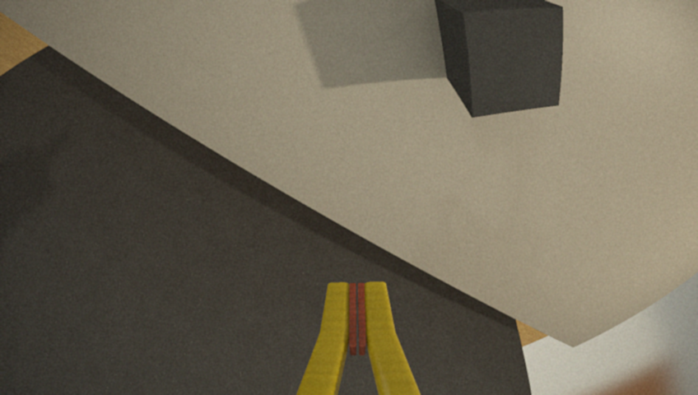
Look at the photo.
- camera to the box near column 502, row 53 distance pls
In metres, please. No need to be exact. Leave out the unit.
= 0.16
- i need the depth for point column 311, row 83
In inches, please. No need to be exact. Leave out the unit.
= 11
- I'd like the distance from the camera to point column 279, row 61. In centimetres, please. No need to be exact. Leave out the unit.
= 25
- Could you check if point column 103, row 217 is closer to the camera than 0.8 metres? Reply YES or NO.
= YES
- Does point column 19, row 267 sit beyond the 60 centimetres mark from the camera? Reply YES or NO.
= NO
